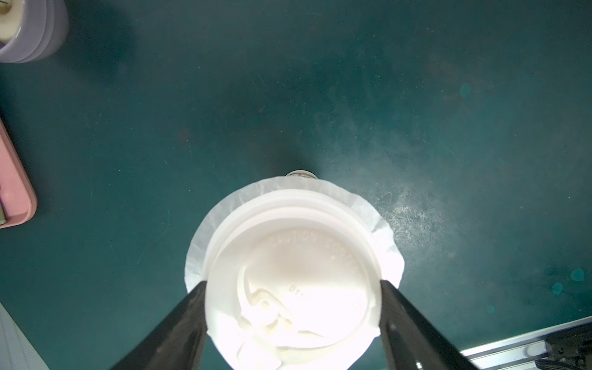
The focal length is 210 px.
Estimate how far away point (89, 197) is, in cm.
29.4
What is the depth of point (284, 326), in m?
0.089
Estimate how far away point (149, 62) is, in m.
0.251
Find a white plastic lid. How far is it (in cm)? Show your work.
Position in the image: (293, 266)
Edges: (207, 279), (379, 279)
Apparent size = 379 - 207 = 172 px
Real size ≈ 7.5 cm
Depth = focal length * real size / apparent size = 210 * 7.5 / 172 = 9.2 cm
